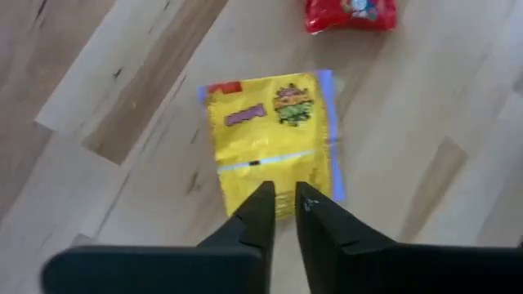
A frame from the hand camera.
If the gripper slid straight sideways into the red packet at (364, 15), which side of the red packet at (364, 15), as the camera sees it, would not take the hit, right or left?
right

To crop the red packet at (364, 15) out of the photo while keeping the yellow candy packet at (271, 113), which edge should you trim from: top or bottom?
top

